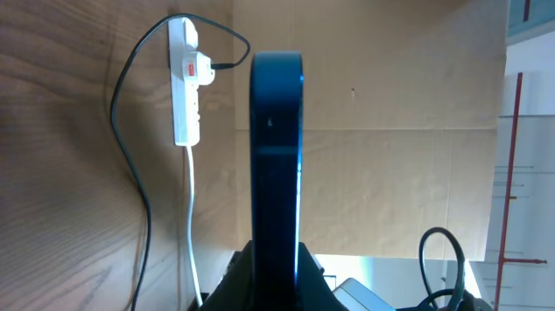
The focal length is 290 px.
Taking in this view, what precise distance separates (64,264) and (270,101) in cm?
29.5

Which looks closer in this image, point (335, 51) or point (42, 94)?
point (42, 94)

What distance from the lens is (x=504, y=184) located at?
3.256 metres

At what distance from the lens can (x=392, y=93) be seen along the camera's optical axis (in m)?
0.846

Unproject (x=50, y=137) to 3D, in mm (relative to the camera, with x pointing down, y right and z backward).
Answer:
(-15, -192, -239)

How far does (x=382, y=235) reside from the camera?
2.981 ft

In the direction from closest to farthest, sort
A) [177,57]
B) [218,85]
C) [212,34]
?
1. [177,57]
2. [212,34]
3. [218,85]

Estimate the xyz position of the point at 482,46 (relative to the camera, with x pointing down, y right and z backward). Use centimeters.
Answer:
(-30.9, 58.2, -79.4)

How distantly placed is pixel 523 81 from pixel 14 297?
411.6cm

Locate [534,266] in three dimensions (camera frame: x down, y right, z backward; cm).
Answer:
(130.6, 302.8, -329.3)

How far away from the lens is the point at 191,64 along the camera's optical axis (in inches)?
17.32

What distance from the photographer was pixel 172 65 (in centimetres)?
45.3

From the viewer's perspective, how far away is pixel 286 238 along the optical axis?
64 millimetres

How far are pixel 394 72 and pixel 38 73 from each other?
0.832 metres

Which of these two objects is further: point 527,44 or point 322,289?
point 527,44

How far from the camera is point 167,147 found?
1.483 feet

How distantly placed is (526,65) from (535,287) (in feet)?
8.796

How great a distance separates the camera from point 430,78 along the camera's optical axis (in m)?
0.826

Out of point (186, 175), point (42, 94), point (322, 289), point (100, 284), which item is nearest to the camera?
point (322, 289)

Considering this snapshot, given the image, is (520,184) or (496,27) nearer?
(496,27)

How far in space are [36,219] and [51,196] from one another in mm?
21

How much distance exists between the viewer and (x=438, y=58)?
0.815 m

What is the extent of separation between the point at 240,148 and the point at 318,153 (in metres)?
0.251
